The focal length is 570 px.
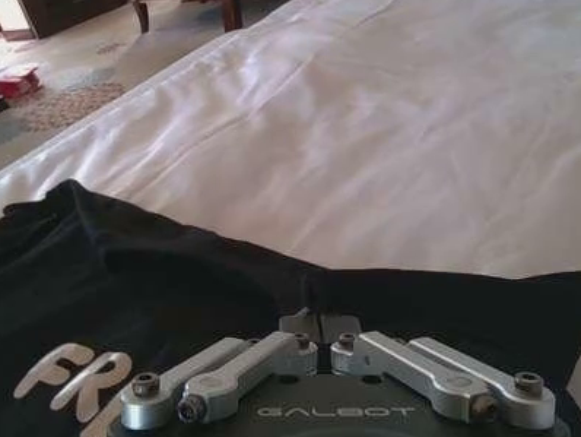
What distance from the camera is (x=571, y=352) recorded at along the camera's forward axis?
0.287 metres

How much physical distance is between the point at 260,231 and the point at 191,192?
0.095 metres

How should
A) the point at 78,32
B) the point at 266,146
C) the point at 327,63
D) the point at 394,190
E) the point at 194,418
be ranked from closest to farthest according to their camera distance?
the point at 194,418 < the point at 394,190 < the point at 266,146 < the point at 327,63 < the point at 78,32

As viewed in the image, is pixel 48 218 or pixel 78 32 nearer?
pixel 48 218

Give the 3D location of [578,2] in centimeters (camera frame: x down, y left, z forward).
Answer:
(-27.4, -36.5, 70.9)

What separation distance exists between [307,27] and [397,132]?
428mm

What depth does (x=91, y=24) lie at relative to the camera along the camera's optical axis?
4.541 metres

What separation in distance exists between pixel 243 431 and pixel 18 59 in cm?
457.2

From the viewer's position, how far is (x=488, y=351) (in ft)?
0.954

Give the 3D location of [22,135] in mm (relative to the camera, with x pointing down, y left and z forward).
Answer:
(-400, 1283, 2708)

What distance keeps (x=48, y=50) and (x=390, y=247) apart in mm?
4270

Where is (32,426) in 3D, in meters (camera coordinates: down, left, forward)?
(0.124, 0.154, 0.344)

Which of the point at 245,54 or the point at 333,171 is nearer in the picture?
the point at 333,171

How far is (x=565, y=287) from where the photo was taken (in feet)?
0.981

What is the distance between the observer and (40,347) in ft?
1.304

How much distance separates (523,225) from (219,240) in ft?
0.715

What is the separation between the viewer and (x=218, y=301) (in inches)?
15.92

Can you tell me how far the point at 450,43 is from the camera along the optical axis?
697 millimetres

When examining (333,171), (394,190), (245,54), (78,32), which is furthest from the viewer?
(78,32)

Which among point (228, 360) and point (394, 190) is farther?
point (394, 190)

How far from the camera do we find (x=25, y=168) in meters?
0.697

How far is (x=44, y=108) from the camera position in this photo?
2.980 metres

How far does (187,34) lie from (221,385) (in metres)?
3.670
